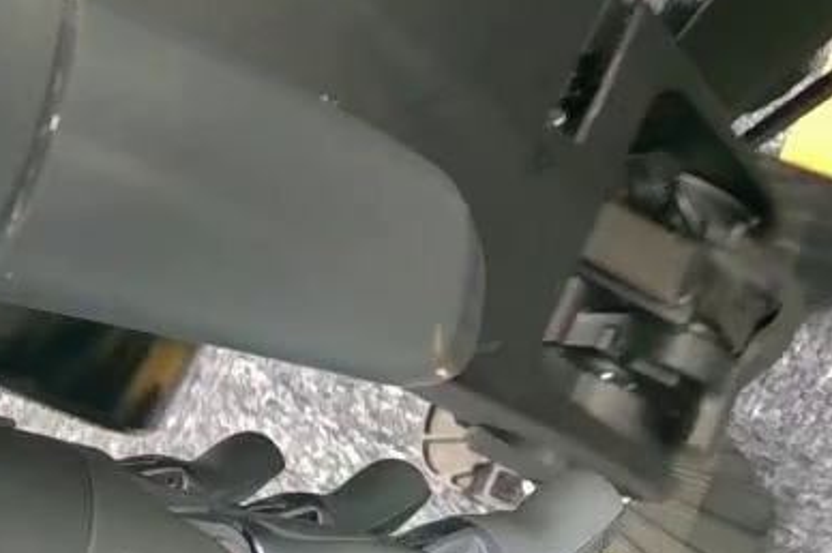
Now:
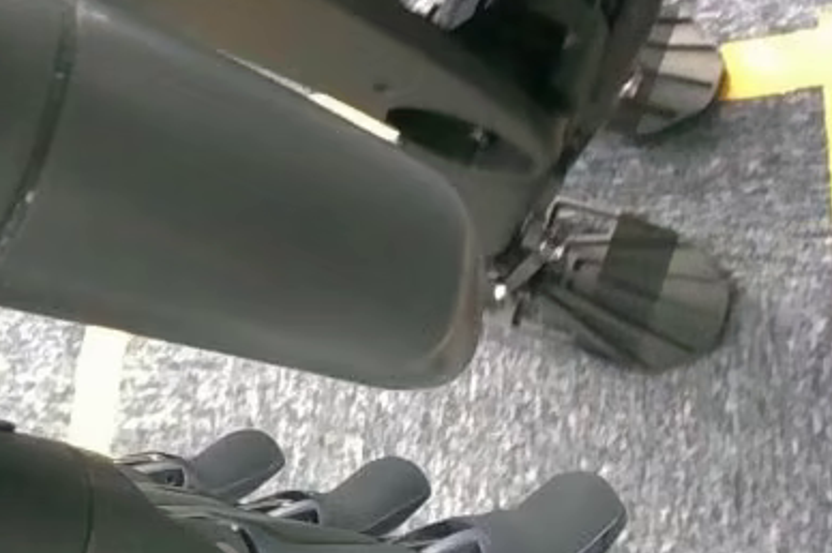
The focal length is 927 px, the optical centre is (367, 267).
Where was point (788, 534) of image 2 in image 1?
out of view
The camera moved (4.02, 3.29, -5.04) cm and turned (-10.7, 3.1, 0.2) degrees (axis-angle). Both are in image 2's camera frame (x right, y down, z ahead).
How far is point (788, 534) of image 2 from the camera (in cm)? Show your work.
Match in image 1: out of view, so can't triangulate
Depth ≈ 44.2 cm
